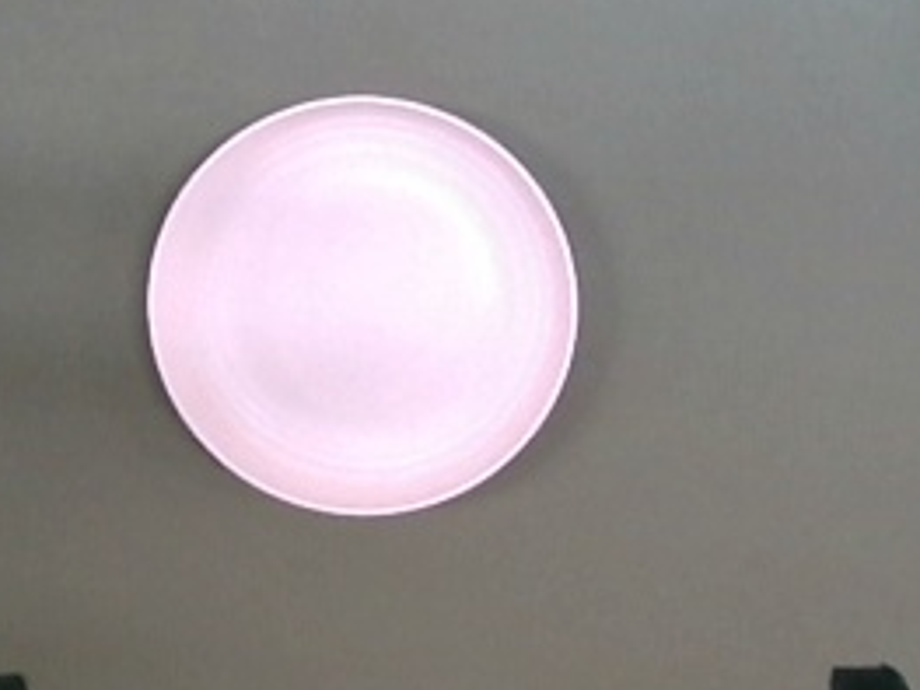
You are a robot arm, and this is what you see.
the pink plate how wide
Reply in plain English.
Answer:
The breadth of the pink plate is about 19.7 centimeters.
